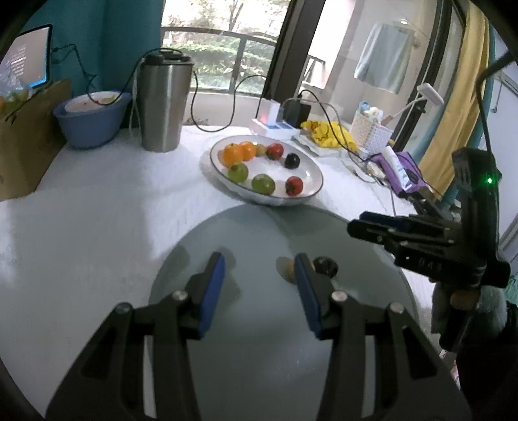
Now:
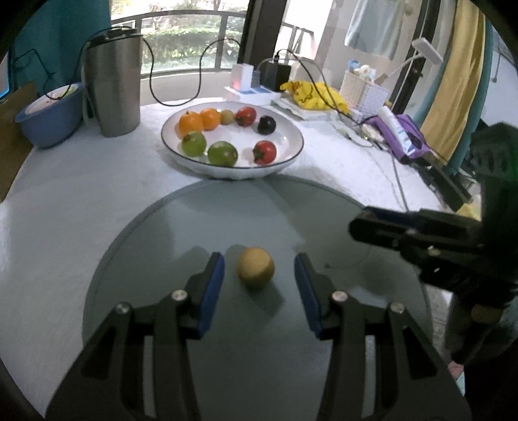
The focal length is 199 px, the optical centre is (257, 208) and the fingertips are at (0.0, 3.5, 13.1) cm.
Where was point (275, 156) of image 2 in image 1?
[302, 190]
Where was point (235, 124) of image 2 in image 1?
[266, 157]
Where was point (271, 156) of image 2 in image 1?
[299, 190]
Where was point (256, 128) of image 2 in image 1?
[283, 163]
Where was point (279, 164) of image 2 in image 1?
[305, 197]
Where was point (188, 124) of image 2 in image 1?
[233, 155]
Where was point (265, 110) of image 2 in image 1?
[288, 146]
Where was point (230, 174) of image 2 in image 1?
[270, 201]
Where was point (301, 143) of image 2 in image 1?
[321, 180]
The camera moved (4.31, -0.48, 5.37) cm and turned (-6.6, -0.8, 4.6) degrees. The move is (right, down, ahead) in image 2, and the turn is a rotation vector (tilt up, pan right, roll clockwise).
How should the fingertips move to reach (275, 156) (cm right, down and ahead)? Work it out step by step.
Match in image 1: (302, 190)
Lens distortion: small
Without the rotation = (302, 190) rotated by (6.6, 0.8, -4.6) degrees = (303, 163)
Shift in x = 303 - 275 = 28 px
Pixels from centre = 303 - 257 = 46 px
Depth = (focal length · move right - pixels from centre · move ahead) / shift = (199 · 4.31 - 46 · 5.37) / 28 = (857.69 - 247.02) / 28 = 610.67 / 28 = 21.8 cm
Right of the camera ≈ 2.0 cm
Down from the camera ≈ -5.9 cm
From the fingertips = (right, down, depth) - fingertips = (2.0, -5.9, 21.8) - (0.0, 3.5, 13.1) = (2.0, -9.4, 8.7) cm
Is that point where the fingertips would close? no
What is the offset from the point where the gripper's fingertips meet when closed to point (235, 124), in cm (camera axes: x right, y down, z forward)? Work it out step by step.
Match in image 1: (266, 157)
Lens distortion: small
Without the rotation = (266, 157) rotated by (6.6, 0.8, -4.6) degrees = (264, 131)
Shift in x = 264 - 235 = 29 px
Pixels from centre = 264 - 257 = 7 px
Depth = (focal length · move right - pixels from centre · move ahead) / shift = (199 · 4.31 - 7 · 5.37) / 29 = (857.69 - 37.59) / 29 = 820.1 / 29 = 28.3 cm
Right of the camera ≈ -3.3 cm
Down from the camera ≈ -12.8 cm
From the fingertips = (right, down, depth) - fingertips = (-3.3, -12.8, 28.3) - (0.0, 3.5, 13.1) = (-3.3, -16.3, 15.2) cm
Is that point where the fingertips would close? no
